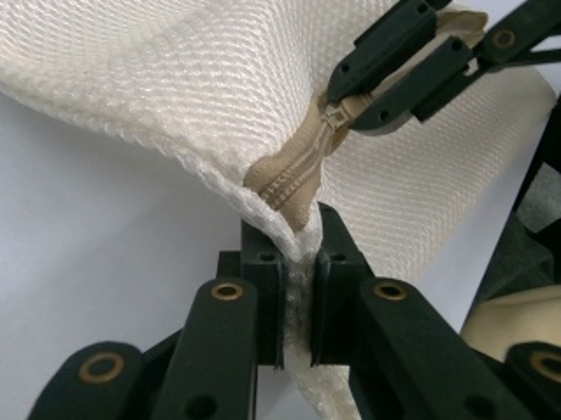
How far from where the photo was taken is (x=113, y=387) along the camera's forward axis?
47 mm

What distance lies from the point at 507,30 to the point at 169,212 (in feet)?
0.371

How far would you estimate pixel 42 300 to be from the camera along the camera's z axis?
94 mm

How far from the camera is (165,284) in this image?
0.110m

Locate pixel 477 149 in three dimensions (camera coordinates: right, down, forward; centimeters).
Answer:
(9.3, -2.9, 18.8)

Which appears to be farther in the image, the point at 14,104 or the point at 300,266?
the point at 14,104

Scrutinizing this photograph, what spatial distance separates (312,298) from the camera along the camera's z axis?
8.2 cm

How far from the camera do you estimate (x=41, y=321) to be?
0.301ft

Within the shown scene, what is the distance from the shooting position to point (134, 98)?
0.086 metres

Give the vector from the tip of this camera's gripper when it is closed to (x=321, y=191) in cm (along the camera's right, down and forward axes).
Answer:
(1.4, -1.3, 2.1)

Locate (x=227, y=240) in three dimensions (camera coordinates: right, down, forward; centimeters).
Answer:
(-1.7, 0.9, 11.5)

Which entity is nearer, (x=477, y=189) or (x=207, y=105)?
(x=207, y=105)

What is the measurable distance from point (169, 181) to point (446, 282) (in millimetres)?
122

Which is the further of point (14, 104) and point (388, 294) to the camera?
point (14, 104)

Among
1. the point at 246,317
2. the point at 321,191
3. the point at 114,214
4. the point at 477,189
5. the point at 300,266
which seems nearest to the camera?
the point at 246,317

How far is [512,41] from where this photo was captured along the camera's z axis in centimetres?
11.5

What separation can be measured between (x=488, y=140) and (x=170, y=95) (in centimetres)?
16.4

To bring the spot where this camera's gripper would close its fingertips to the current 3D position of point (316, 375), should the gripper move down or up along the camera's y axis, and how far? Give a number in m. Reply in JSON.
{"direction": "down", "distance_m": 0.031}

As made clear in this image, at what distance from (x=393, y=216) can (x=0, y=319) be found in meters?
0.130

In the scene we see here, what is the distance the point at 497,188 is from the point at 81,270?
201mm

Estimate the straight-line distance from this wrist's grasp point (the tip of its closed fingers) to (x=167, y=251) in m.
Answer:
0.036

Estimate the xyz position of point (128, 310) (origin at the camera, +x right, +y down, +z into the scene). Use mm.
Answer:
(-42, 28, 102)

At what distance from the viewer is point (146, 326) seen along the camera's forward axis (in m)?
0.103

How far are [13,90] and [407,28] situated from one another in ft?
0.359

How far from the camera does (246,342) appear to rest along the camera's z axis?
0.180 feet

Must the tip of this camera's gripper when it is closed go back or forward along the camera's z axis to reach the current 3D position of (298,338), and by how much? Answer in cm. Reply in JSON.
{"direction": "back", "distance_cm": 2.8}

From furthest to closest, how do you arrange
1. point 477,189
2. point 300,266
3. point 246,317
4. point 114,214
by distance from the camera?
point 477,189 > point 114,214 > point 300,266 > point 246,317
